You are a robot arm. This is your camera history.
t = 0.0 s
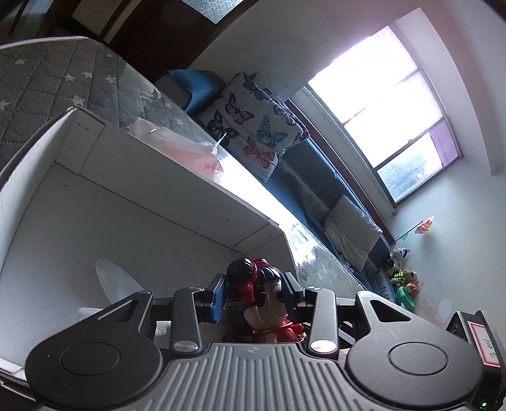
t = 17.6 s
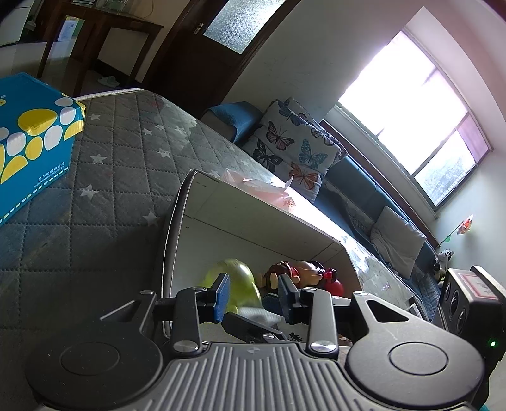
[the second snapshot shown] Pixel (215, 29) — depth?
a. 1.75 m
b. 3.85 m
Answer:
a
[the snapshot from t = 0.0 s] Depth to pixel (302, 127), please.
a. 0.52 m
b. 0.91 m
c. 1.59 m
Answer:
c
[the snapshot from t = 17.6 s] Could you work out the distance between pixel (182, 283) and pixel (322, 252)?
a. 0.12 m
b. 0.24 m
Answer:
b
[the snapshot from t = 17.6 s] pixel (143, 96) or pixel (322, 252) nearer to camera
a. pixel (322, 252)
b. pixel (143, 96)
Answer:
a
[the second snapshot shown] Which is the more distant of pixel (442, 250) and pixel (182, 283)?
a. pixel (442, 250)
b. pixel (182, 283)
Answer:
a
